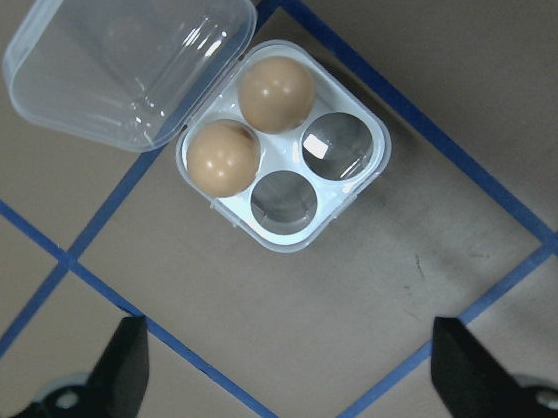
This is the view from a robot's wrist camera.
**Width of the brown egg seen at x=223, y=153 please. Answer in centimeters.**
It's about 4.0 centimeters across.

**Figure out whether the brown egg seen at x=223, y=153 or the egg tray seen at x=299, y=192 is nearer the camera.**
The brown egg is closest.

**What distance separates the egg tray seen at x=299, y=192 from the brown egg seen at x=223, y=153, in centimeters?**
Around 7.5 centimeters.

